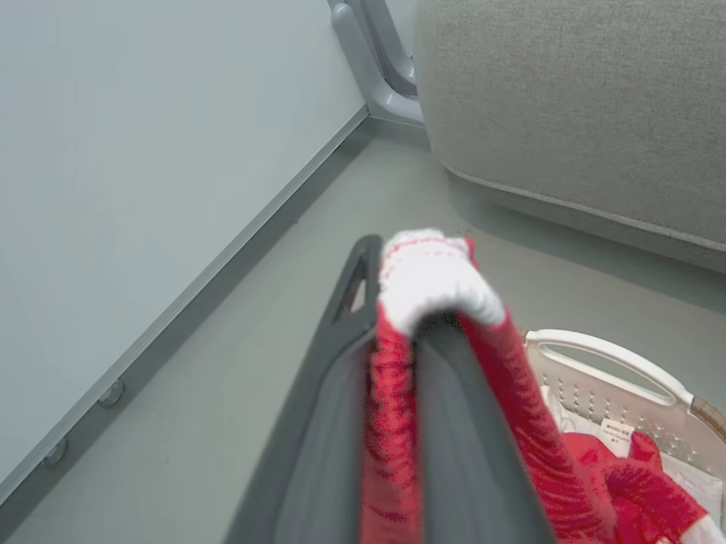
Q: Determine whether the spot at (211, 432) or the spot at (633, 142) is closer to the camera.
A: the spot at (633, 142)
Q: camera to the spot at (208, 517) distance pls
Measure in centimeters.
A: 53.6 centimeters
Q: Of the spot at (41, 160) and the spot at (231, 449), which one is farther from the camera?
A: the spot at (231, 449)
Q: Next, the distance between the spot at (717, 351) and the spot at (490, 176). Measure in centimeters.
A: 27.7 centimeters
